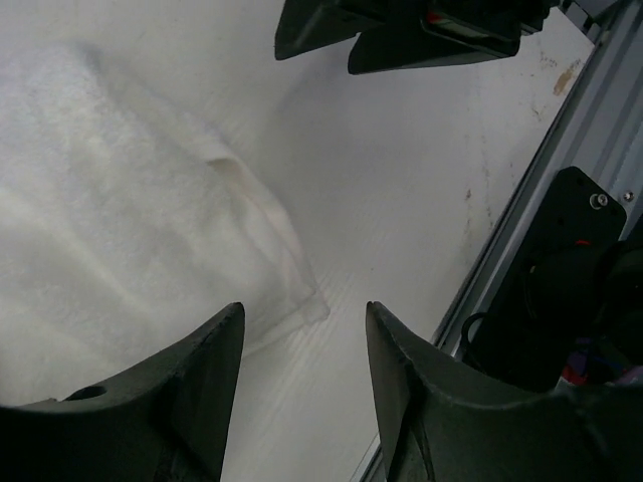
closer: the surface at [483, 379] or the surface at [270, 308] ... the surface at [483, 379]
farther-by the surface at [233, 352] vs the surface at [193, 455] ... 4.1 cm
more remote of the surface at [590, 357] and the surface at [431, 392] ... the surface at [590, 357]
